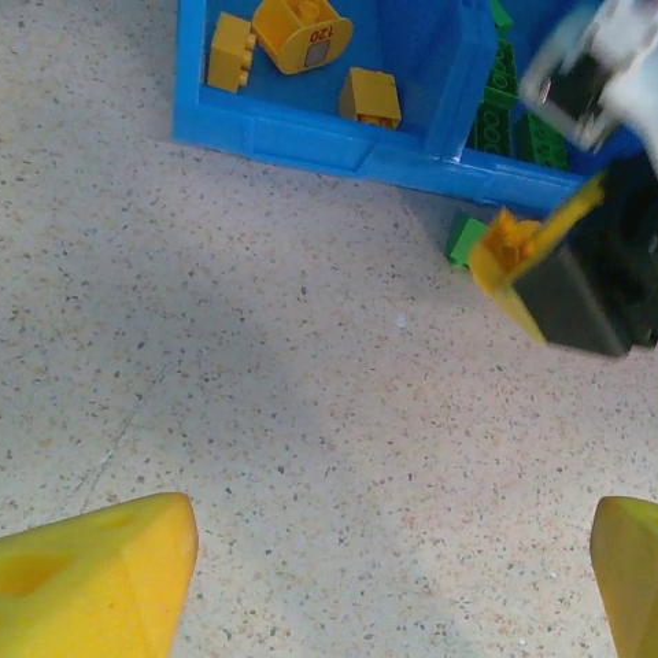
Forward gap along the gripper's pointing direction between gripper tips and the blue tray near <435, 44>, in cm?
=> around 29.6 centimeters
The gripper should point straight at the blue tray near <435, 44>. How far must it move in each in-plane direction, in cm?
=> right 2.3 centimeters, up 8.0 centimeters
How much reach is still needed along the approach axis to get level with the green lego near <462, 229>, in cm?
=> around 27.9 centimeters
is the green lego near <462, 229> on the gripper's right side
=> yes
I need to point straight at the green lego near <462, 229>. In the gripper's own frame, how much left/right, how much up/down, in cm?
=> right 4.5 centimeters, down 3.0 centimeters
